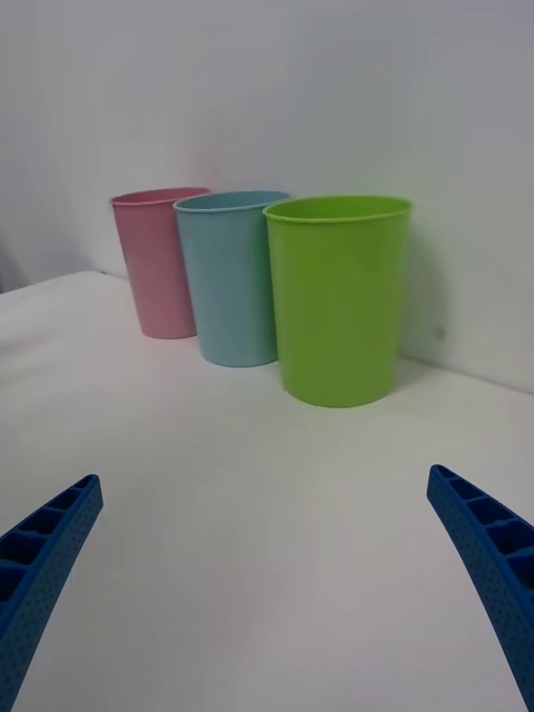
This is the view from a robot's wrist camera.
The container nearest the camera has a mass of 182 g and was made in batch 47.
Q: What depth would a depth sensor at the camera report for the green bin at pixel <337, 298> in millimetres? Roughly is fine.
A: 458 mm
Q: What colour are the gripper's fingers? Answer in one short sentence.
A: The gripper's fingers are blue.
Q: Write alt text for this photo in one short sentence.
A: Three colourful open-topped containers stand in a row against a white wall, seen between two gripper fingers.
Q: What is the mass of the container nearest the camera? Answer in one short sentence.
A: Its mass is 182 g.
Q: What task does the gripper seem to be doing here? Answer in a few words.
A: Approaching a row of containers
